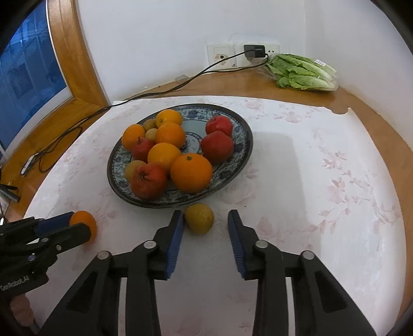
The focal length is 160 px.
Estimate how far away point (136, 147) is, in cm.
15.9
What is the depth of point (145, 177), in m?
0.117
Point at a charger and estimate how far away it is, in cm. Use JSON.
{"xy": [254, 51], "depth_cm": 33.9}
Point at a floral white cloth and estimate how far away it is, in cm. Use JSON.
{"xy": [323, 181], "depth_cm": 13.3}
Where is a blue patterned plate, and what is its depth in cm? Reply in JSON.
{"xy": [243, 134], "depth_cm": 17.5}
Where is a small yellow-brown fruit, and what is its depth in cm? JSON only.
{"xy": [199, 218], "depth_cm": 11.4}
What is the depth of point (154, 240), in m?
0.083
